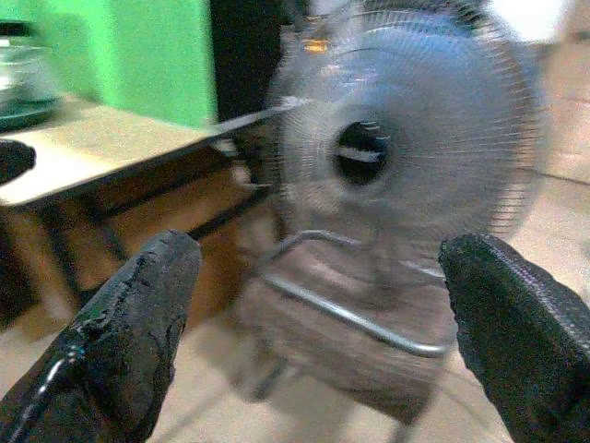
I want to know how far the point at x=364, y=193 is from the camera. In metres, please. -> 0.538 m.
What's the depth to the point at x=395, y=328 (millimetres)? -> Roughly 606 mm.
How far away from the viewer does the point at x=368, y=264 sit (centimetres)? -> Maybe 74.9 cm.
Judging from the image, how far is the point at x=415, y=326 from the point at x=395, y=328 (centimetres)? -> It's about 3.5 cm.
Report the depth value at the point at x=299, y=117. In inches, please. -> The camera is 23.4 in from the point at x=299, y=117.
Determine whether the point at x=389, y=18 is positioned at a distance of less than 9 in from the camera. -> no
